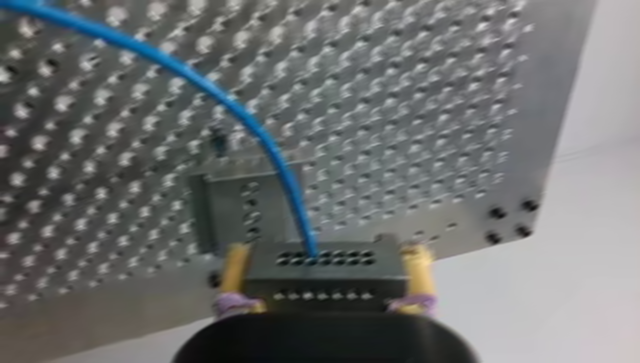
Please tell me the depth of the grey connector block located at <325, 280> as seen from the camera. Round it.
Relative to the camera, the grey connector block located at <325, 280> sits at a depth of 4 in.
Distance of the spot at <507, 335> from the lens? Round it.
The estimated depth of the spot at <507, 335> from the camera is 21 in.
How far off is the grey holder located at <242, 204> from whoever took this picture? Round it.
The camera is separated from the grey holder located at <242, 204> by 7 in.
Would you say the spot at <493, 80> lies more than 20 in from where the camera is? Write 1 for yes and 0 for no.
0
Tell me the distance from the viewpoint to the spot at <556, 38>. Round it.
The distance between the lens and the spot at <556, 38> is 12 in.
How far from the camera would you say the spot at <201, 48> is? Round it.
From the look of it, the spot at <201, 48> is 10 in from the camera.
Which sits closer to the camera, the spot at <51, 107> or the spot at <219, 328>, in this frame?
Of the spot at <51, 107> and the spot at <219, 328>, the camera is closer to the spot at <219, 328>.
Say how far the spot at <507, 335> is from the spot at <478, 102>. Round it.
The real-world distance between the spot at <507, 335> and the spot at <478, 102> is approximately 13 in.
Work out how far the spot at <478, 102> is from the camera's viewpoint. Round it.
Measured from the camera, the spot at <478, 102> is 12 in away.
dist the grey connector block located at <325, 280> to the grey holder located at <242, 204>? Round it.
The distance separating the grey connector block located at <325, 280> and the grey holder located at <242, 204> is roughly 3 in.
